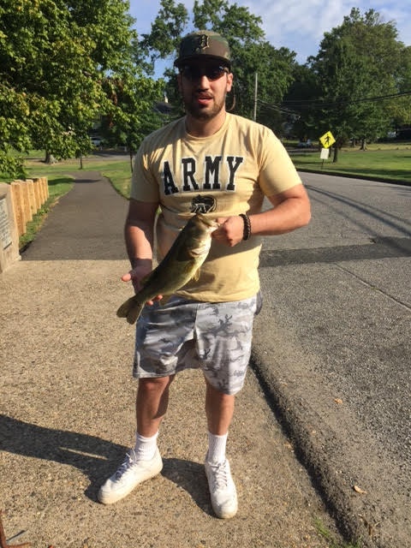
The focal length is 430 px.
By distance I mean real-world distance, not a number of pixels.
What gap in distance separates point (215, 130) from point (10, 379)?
2.81 metres

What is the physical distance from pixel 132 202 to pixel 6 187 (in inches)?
235

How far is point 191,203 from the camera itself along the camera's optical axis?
2143 millimetres

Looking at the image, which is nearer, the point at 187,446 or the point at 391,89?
the point at 187,446

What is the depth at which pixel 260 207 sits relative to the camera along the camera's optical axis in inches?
92.3

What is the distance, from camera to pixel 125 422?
10.2ft

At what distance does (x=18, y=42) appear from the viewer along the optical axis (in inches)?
349

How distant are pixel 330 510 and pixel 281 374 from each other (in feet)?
4.94

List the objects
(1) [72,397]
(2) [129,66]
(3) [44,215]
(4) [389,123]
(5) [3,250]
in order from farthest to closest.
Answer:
1. (4) [389,123]
2. (2) [129,66]
3. (3) [44,215]
4. (5) [3,250]
5. (1) [72,397]

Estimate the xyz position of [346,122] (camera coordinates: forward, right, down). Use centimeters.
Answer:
(4419, 1450, -1565)

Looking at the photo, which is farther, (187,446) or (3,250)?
(3,250)

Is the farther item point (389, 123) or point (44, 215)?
point (389, 123)

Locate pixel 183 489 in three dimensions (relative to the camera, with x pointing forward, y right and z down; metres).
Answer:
(2.53, -0.13, 1.27)

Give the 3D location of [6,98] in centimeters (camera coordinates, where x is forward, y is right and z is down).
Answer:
(913, -424, -374)

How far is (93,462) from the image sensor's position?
2725mm

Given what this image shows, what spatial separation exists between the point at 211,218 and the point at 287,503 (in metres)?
1.65

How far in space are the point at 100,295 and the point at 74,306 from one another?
0.45 m

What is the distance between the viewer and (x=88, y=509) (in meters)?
2.37

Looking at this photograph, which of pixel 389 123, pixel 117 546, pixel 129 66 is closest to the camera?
pixel 117 546

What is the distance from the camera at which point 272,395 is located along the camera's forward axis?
350 centimetres

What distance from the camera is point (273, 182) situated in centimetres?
212

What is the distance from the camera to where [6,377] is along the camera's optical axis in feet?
12.1

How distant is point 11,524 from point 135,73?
59.7 feet
